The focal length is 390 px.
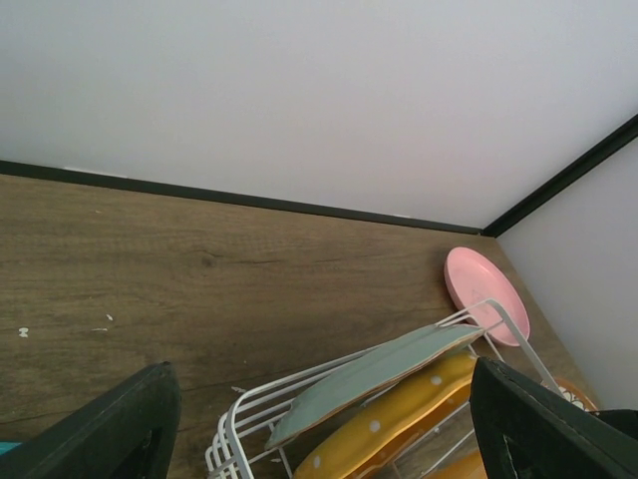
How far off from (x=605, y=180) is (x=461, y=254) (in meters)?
0.373

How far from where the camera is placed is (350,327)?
50.0 centimetres

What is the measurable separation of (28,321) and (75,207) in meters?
0.129

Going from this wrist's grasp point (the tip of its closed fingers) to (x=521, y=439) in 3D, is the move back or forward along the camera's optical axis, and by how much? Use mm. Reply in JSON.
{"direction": "back", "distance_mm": 22}

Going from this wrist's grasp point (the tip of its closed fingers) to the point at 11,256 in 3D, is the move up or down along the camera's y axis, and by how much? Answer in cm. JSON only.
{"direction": "up", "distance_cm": 2.3}

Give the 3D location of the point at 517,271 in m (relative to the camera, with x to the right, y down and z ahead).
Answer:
(0.469, 0.070, 0.936)

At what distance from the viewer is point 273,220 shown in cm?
54.0

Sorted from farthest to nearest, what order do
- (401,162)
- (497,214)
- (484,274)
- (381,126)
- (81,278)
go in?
(497,214) > (484,274) > (401,162) > (381,126) > (81,278)

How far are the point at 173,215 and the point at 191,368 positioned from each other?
18.2 centimetres

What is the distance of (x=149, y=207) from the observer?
1.439ft

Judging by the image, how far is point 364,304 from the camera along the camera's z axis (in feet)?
1.773

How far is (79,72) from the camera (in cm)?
35.1

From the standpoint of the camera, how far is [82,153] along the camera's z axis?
1.377ft

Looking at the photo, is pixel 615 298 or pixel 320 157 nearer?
pixel 320 157

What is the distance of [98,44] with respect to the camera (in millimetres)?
337

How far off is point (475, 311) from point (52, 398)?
1.933 feet

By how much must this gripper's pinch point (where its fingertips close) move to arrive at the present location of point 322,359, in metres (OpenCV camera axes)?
(-0.001, 0.099, 0.351)

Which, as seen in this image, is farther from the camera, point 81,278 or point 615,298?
point 615,298

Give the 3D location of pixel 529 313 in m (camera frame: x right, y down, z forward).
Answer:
(0.425, 0.146, 0.798)

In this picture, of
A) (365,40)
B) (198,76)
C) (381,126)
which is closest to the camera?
(198,76)

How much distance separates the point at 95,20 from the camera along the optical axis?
0.322 meters

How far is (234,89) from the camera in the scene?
420mm

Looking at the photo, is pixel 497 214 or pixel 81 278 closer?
pixel 81 278

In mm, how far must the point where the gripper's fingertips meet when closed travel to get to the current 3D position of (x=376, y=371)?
159

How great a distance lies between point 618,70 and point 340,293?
1.917 feet

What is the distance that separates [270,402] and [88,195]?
0.284m

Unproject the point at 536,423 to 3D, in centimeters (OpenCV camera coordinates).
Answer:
(3.7, 3.1, 6.7)
